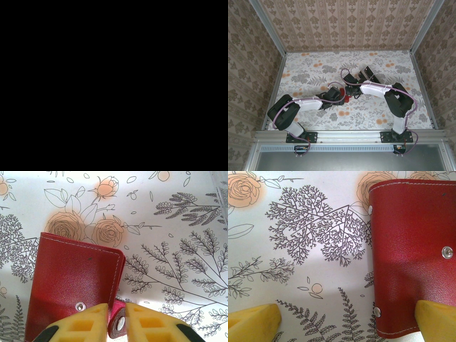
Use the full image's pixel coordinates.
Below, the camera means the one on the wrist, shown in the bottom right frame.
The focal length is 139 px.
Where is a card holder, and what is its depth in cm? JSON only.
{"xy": [413, 253], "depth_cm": 9.1}
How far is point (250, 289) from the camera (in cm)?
9.3
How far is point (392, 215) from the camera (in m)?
0.091
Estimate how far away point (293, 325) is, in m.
0.094
